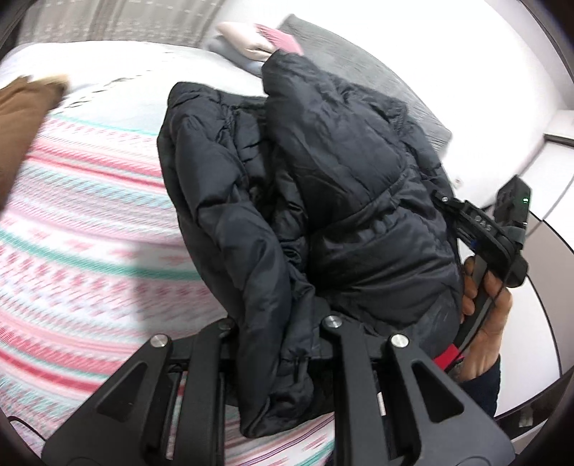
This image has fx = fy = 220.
(1) Camera-to-black puffer jacket at (341, 201) range? Tell me briefly.
Solution: 11.4 cm from the camera.
(2) At what distance from the camera does pixel (99, 162) appear? Tell me briefly.
Solution: About 26.2 cm from the camera.
(3) what is distance of pixel (383, 129) to the camera
Tell me briefly.
Solution: I'd say 13.4 cm.
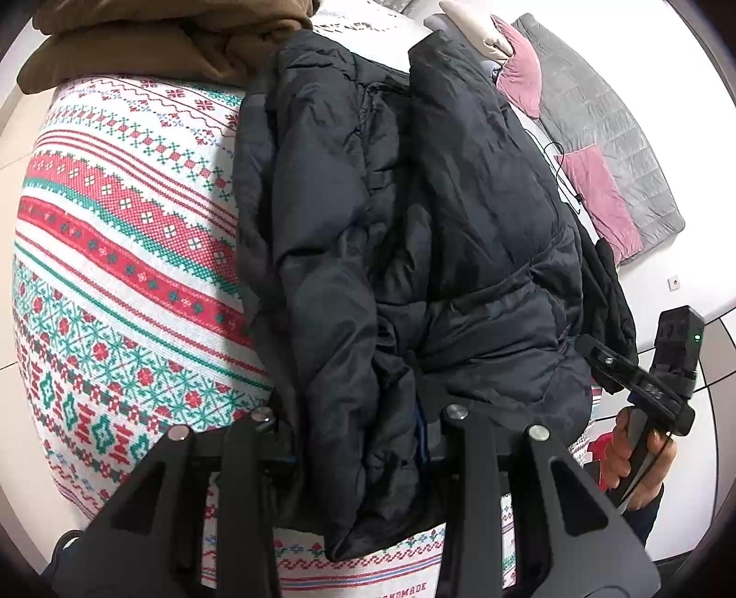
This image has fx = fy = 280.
(4) Camera-to-pixel (354, 513) range? Tell me briefly.
Solution: 6.5 cm from the camera.
(5) At what distance from the camera does pixel (179, 155) appear? Tell me briefly.
Solution: About 12.5 cm from the camera.
(6) what is distance of pixel (537, 439) to the camera
Tell me briefly.
Solution: I'd say 6.3 cm.
